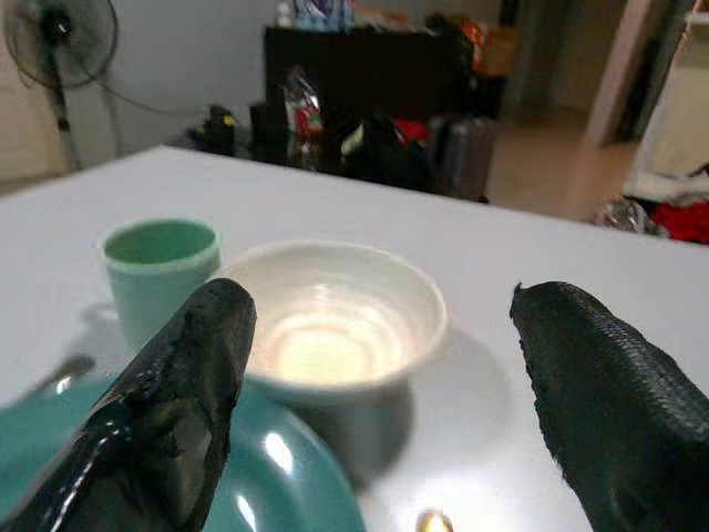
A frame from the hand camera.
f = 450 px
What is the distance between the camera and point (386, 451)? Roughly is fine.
It's about 0.26 meters away.
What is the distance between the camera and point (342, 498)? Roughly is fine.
It's about 0.20 meters away.
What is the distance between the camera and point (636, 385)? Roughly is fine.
It's about 0.06 meters away.
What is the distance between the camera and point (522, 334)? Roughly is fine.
It's about 0.10 meters away.
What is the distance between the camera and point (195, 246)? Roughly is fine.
It's about 0.34 meters away.
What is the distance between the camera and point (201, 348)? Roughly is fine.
It's about 0.07 meters away.
